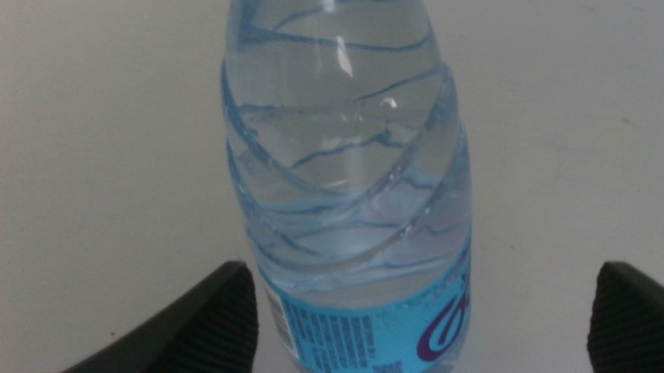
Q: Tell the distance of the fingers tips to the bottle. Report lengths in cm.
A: 18.1 cm
